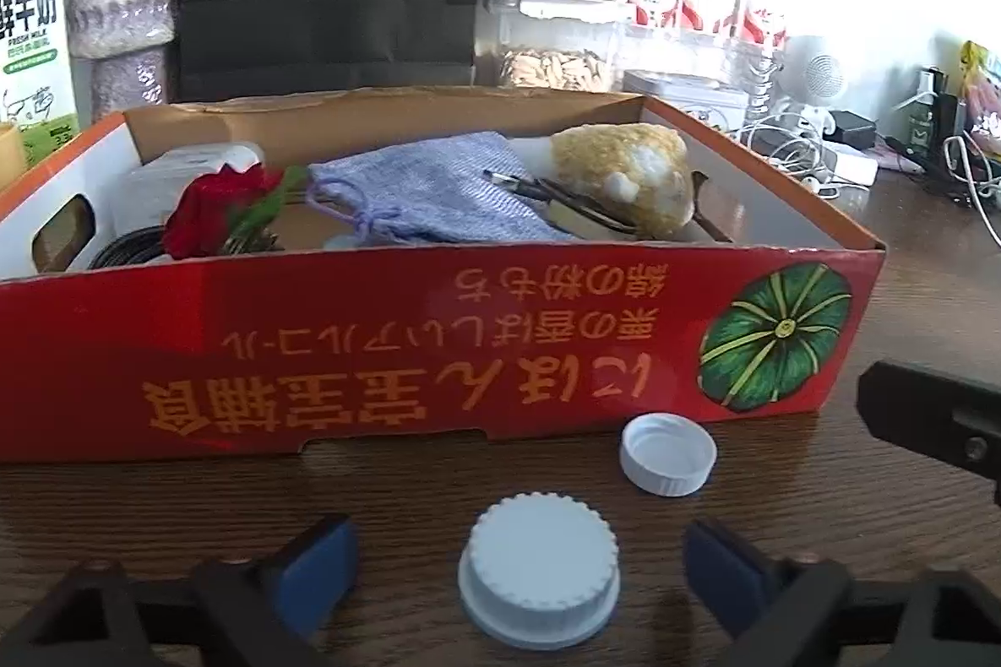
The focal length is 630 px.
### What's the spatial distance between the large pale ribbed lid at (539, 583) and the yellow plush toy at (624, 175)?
18.4 cm

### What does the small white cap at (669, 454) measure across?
3.1 cm

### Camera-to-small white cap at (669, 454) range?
19.2 cm

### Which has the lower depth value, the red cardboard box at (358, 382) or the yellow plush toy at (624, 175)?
the red cardboard box

